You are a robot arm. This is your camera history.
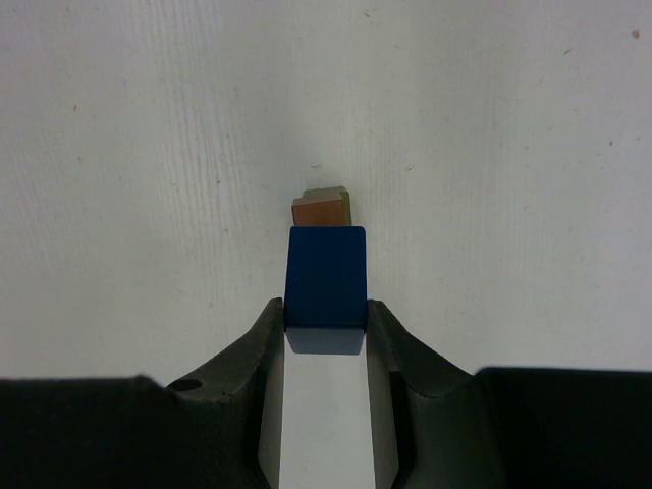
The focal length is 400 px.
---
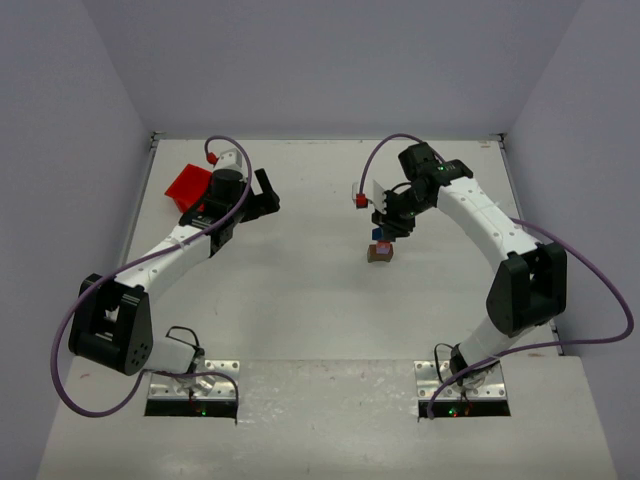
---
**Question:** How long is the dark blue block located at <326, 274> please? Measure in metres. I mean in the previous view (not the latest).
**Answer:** 0.048 m.

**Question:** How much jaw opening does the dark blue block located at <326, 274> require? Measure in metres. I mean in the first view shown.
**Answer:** 0.027 m.

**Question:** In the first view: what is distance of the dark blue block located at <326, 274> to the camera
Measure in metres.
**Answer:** 0.137 m.

